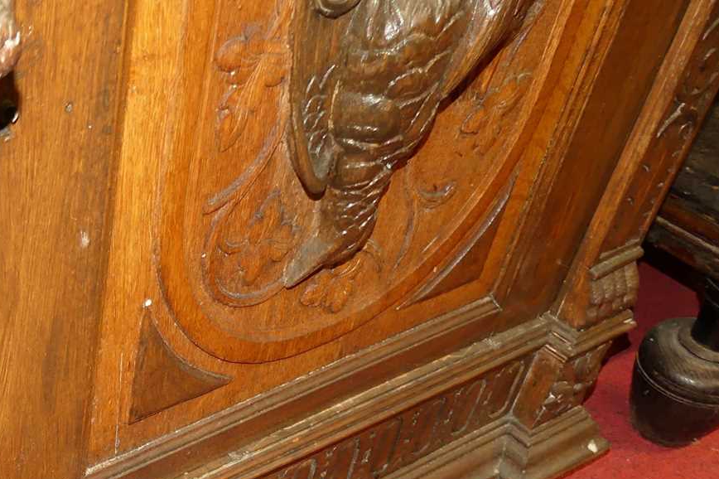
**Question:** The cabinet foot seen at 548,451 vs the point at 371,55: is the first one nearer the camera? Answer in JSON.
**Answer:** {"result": false}

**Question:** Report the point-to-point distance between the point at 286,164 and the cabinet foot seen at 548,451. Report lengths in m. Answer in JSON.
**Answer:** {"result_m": 0.6}

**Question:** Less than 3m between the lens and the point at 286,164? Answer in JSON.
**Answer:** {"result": true}

